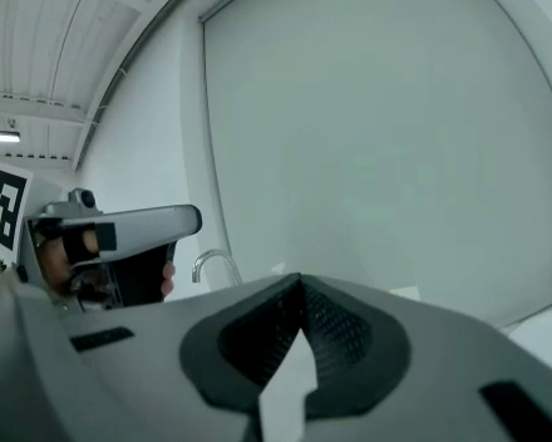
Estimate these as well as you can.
Which one is more distant from the lens: pixel <147, 170> or pixel <442, 129>?
Farther: pixel <147, 170>
From the camera, how far is pixel <410, 48> in meters?
About 0.376 m from the camera.
How far from pixel <442, 129> is pixel <410, 48> in meters?
The distance is about 0.327 m.
closer to camera: pixel <223, 163> or pixel <428, 93>?
Pixel <428, 93>, by the look of it.
Is the distance from the camera to pixel <260, 192> greater than the distance to pixel <374, 128>? (yes/no)
yes
